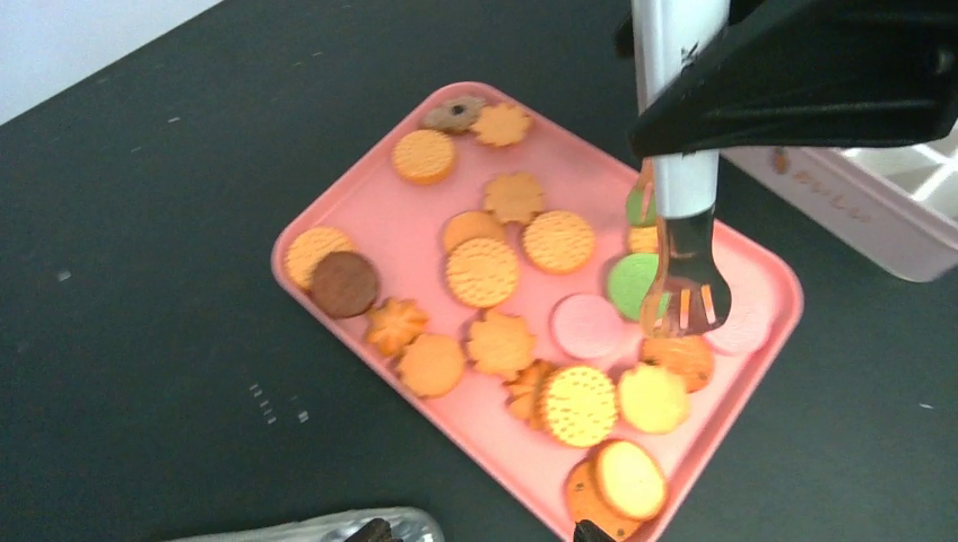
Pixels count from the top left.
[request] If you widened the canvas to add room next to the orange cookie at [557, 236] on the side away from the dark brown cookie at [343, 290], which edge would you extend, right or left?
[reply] Right
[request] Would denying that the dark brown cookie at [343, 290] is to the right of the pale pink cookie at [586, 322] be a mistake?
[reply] No
